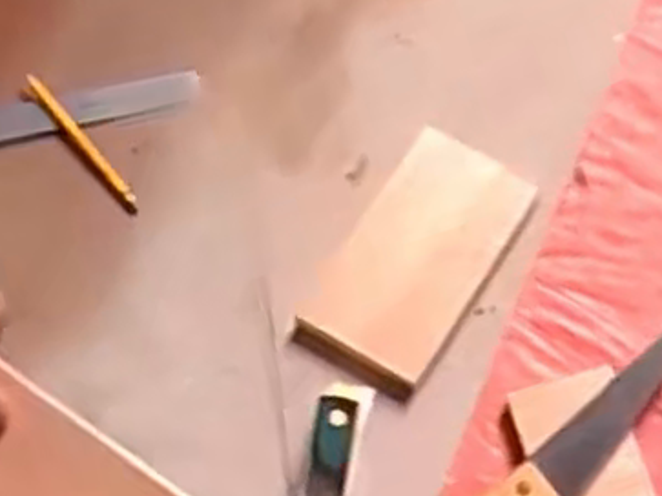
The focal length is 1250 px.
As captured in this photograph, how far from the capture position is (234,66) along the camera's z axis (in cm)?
101.0

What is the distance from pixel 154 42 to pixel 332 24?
0.465ft

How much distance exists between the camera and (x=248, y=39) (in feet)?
3.338

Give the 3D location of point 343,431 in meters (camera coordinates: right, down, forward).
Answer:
(0.009, 0.120, 0.824)

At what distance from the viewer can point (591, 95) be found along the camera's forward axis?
3.249 ft

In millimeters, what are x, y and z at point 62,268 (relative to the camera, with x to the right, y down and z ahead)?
(-196, 16, 938)

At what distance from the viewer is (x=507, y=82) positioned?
3.222 ft

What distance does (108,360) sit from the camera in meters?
0.911

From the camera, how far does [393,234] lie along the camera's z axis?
937 mm

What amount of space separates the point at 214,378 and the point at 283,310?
7.1cm

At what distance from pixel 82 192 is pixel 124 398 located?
0.554ft

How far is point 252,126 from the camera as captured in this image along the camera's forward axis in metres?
0.989

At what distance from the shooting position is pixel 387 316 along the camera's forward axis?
911 millimetres

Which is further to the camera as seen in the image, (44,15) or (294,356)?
(44,15)

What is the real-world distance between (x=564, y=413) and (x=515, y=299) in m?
0.093

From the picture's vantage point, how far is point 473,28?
3.284 feet

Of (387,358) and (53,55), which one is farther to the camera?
(53,55)

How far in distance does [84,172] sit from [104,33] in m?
0.119

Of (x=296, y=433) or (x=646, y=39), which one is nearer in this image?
(x=296, y=433)

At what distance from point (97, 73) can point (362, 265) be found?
270 millimetres

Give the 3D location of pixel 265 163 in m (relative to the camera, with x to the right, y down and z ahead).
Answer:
(-0.050, -0.065, 0.974)
